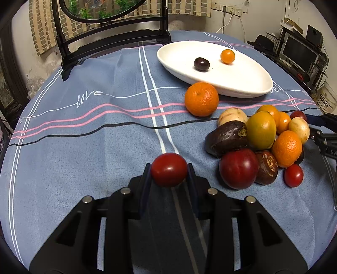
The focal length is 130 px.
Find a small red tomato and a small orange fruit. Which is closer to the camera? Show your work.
Small red tomato: pixel (166, 175), depth ≈ 10.0 cm
Small orange fruit: pixel (227, 56), depth ≈ 24.3 cm
Depths: 10.0 < 24.3
Answer: small red tomato
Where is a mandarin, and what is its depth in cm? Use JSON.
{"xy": [201, 99], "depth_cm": 14.5}
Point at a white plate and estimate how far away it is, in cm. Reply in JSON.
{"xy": [242, 84], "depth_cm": 21.4}
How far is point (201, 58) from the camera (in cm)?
21.7
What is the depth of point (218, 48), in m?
0.292
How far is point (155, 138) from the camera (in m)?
0.143
